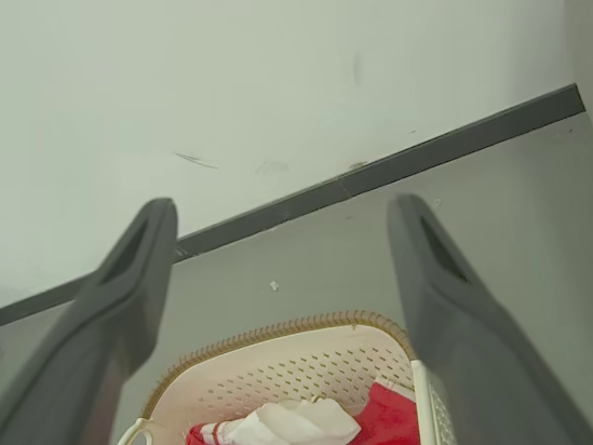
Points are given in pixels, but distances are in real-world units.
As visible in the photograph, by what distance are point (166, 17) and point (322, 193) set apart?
26.9cm

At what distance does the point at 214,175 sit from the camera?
632mm

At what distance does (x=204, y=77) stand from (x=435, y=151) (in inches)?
10.82

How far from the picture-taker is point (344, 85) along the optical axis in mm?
570

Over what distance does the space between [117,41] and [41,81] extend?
0.098 m

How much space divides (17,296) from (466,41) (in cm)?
67.9

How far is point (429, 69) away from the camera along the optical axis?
0.565m

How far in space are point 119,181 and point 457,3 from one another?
41.5 cm

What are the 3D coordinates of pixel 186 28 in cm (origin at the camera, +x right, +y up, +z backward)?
(-11.0, 19.2, -52.4)

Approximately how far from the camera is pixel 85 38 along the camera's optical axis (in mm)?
524

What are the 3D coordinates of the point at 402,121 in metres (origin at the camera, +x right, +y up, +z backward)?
(0.115, 0.111, -0.600)

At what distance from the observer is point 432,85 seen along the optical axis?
576 mm

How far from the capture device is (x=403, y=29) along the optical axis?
537 millimetres

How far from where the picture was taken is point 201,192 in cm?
64.8

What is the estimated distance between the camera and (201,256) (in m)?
0.720

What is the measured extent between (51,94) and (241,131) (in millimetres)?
210

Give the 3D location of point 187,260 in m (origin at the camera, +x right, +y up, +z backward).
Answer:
(-0.152, -0.053, -0.726)

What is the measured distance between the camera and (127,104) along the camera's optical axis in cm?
57.0
